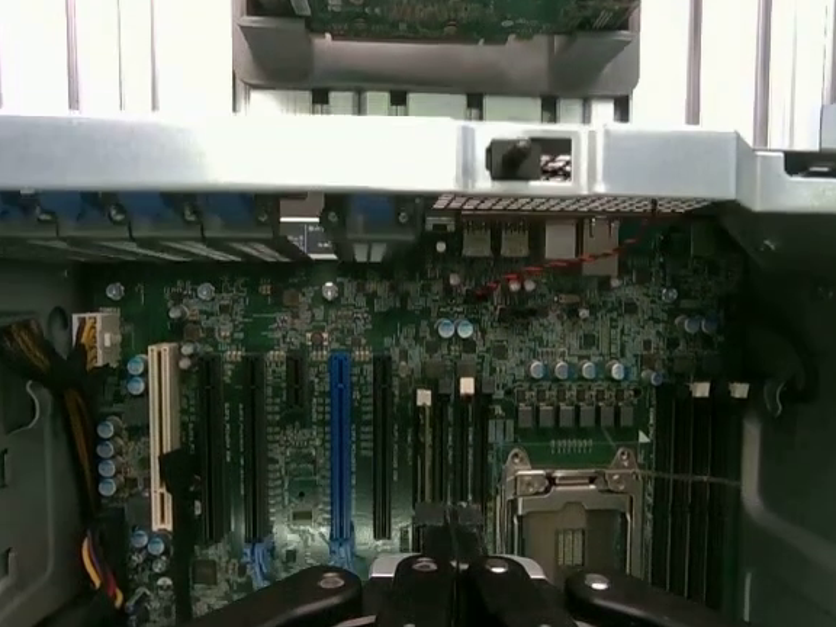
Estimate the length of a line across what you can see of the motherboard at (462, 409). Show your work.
Physical span ≈ 30.0 cm
Edge pixels: (97, 454), (707, 379)
Span in the image = √((707 - 97)² + (454 - 379)²) = 615 px
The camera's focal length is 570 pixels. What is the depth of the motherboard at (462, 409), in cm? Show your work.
Distance from the camera = focal length · physical span / span in the image = 570 · 30.0 / 615 = 27.8 cm
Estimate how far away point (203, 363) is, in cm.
26.4
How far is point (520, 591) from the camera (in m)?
0.094
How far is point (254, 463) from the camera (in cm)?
26.7
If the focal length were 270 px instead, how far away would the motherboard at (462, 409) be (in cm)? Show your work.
Distance from the camera = focal length · physical span / span in the image = 270 · 30.0 / 615 = 13.2 cm
